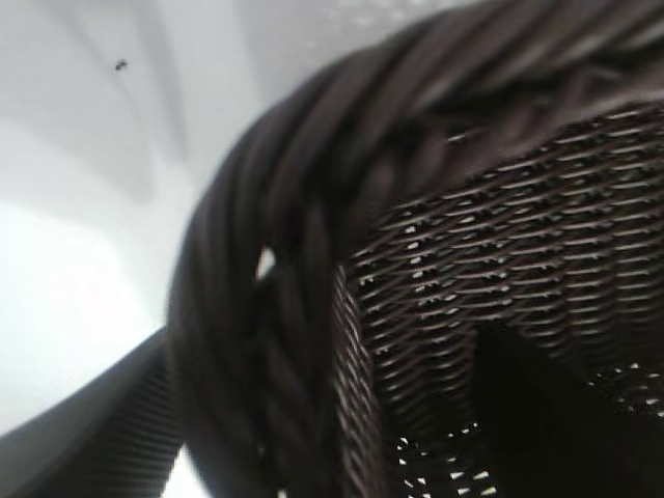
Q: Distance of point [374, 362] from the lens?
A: 19.7 cm
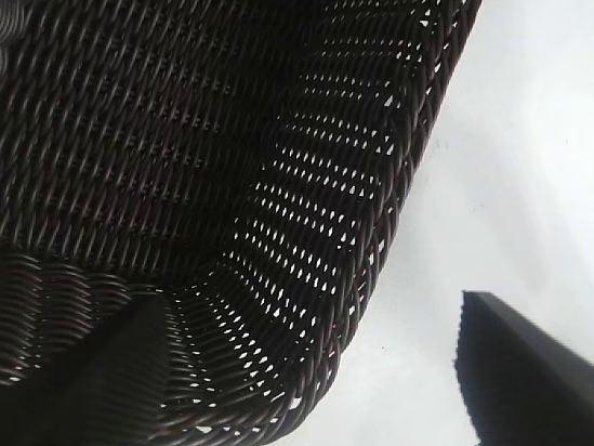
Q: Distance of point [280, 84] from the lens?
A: 31.1 cm
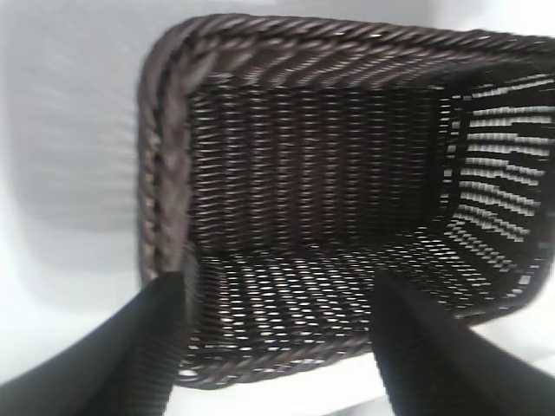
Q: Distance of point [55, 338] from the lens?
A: 31.9 cm
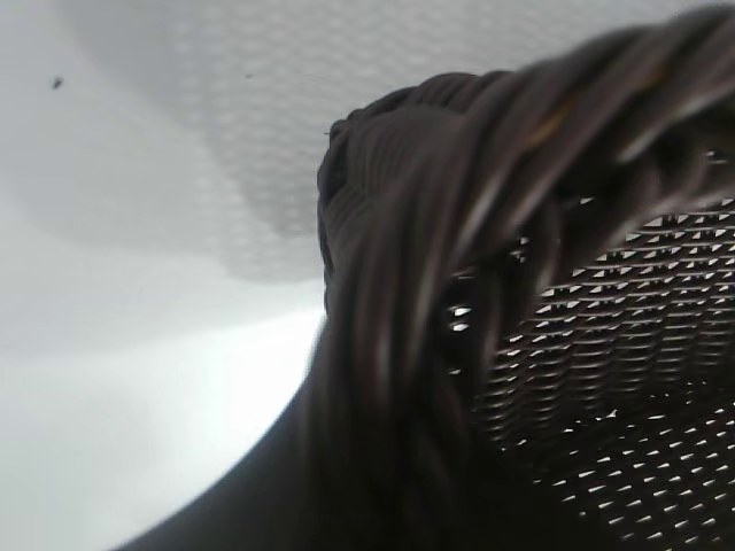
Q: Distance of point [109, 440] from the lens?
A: 26.2 cm
